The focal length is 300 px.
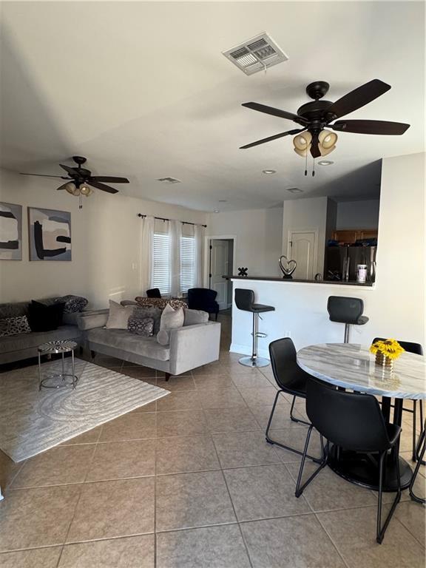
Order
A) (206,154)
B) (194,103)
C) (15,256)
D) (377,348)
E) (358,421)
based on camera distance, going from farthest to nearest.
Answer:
(15,256), (206,154), (194,103), (377,348), (358,421)

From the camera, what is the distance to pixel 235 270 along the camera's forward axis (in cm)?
825

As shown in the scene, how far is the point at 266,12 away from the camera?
1.60 metres

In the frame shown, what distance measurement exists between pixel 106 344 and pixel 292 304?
9.06 ft

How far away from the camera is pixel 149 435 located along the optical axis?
2.67 m

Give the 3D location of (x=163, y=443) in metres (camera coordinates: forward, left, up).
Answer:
(2.56, 0.42, -1.34)

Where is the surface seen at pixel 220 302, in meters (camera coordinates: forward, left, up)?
(9.09, -0.23, -0.54)

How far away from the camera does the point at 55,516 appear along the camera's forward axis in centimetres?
181

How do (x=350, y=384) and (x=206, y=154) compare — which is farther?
(x=206, y=154)

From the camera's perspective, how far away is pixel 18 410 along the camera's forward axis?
302 centimetres

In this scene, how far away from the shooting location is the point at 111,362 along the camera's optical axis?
4.46 m

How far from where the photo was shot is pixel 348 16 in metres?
1.60

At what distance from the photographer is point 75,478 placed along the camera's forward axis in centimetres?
213

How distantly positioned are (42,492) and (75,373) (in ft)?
6.82

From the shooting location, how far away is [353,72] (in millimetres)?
2064

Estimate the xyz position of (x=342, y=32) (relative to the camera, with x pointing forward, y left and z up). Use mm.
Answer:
(1709, -728, 1409)

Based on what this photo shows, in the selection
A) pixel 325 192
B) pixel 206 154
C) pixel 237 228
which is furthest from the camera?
pixel 237 228

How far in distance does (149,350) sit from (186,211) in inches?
192

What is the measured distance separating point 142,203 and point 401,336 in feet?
17.9

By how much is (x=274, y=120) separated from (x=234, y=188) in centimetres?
278

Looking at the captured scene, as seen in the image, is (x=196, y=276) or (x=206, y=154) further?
(x=196, y=276)

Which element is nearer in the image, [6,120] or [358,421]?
[358,421]

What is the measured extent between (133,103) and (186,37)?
92 cm
